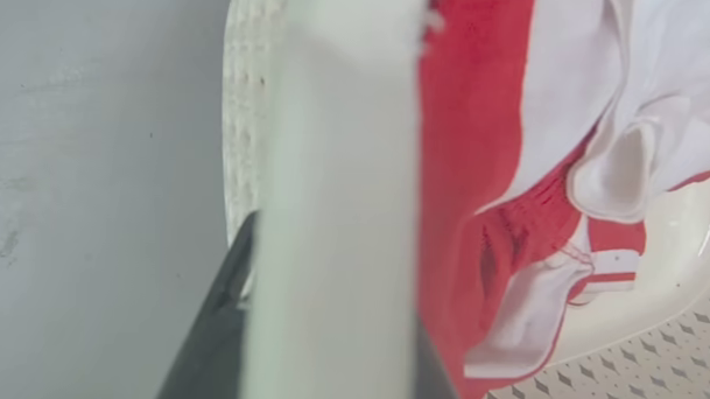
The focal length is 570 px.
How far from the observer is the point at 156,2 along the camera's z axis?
0.372 m

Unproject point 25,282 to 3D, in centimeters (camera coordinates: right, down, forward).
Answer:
(-22.3, 5.7, 37.2)

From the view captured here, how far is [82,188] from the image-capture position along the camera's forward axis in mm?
372

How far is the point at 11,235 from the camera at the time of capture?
36.3cm

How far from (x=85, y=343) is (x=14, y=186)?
12.1cm

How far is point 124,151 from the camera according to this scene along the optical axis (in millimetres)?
376

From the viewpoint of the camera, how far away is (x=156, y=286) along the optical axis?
0.400 metres

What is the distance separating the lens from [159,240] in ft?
1.288

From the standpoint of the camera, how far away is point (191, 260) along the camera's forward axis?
1.315ft

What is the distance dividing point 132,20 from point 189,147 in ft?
0.304

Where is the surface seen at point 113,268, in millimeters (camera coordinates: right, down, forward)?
(-168, 48, 388)

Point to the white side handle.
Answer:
(337, 137)

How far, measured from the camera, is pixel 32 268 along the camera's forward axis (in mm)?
371
